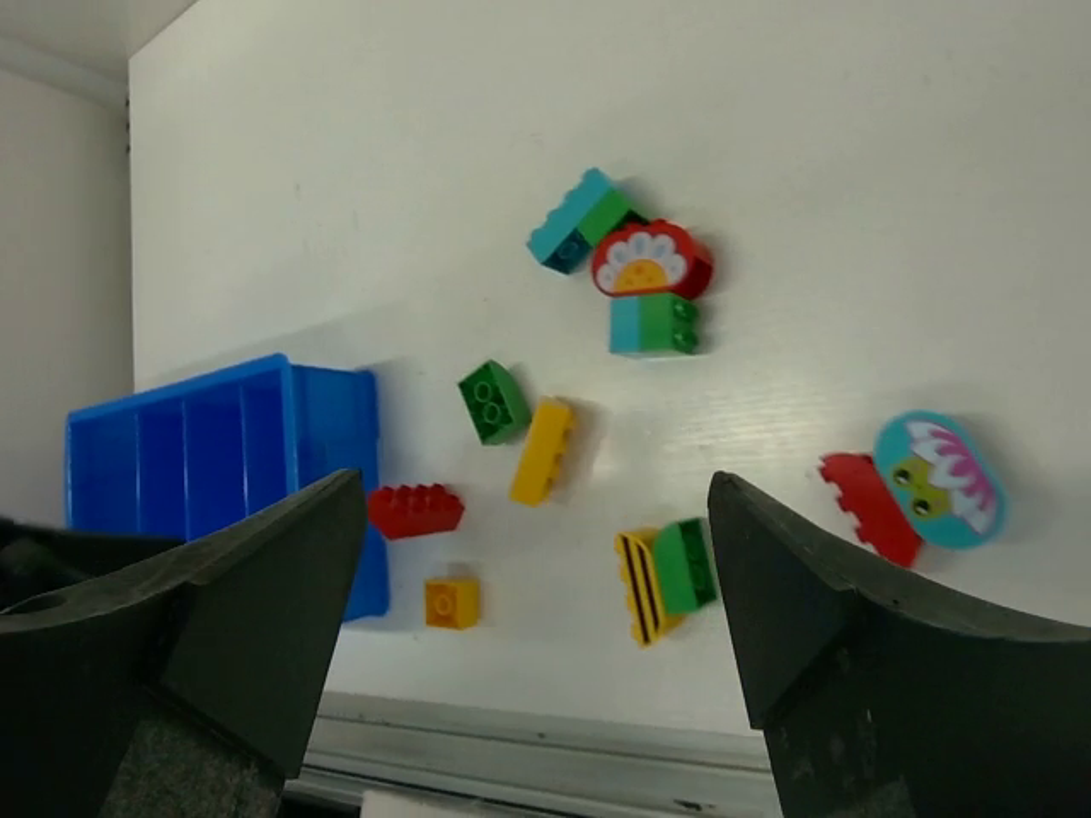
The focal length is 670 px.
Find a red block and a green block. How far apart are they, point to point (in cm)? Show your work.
Red block: pixel (861, 503), depth: about 30.6 cm
Green block: pixel (689, 561), depth: about 35.3 cm
Difference across the image: about 8.0 cm
Depth difference = 35.3 - 30.6 = 4.7 cm
Distance = sqrt(difference across the image^2 + depth difference^2) = sqrt(8.0^2 + 4.7^2) = 9.3 cm
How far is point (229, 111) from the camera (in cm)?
66.1
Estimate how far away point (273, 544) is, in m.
0.104
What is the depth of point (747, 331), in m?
0.369
